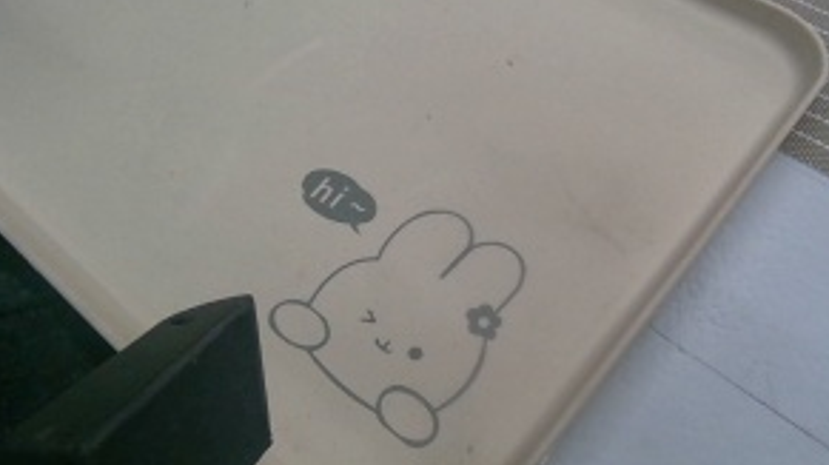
Before I do anything, I need to know how wide the small cartoon bear drawing is. Use millimetres. Reply in plain English.
It measures about 67 mm.
For the log: distance between the small cartoon bear drawing at (397, 323) and the beige tray at (425, 138)? Use millimetres. Reply in plain English.
~79 mm
Of the two, the small cartoon bear drawing and the beige tray, which is closest to the camera? Reply in plain English.
The small cartoon bear drawing, I think.
